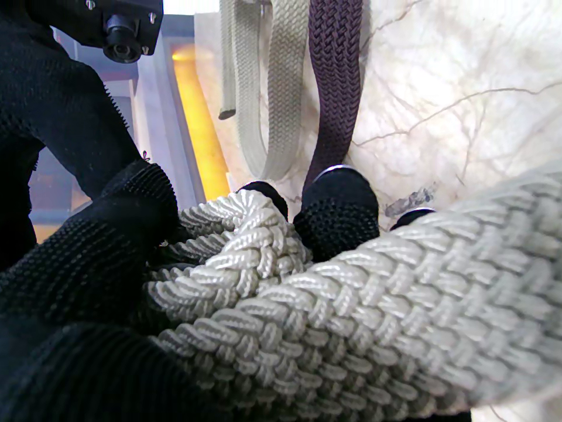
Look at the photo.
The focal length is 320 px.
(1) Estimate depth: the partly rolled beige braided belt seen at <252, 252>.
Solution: Looks like 7.4 cm.
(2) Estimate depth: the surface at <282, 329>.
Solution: Looks like 6.3 cm.
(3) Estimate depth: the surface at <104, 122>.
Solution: Looks like 9.6 cm.
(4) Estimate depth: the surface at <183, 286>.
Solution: Looks like 7.1 cm.
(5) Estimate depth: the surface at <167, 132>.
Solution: Looks like 66.0 cm.
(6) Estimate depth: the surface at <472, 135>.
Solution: Looks like 16.0 cm.
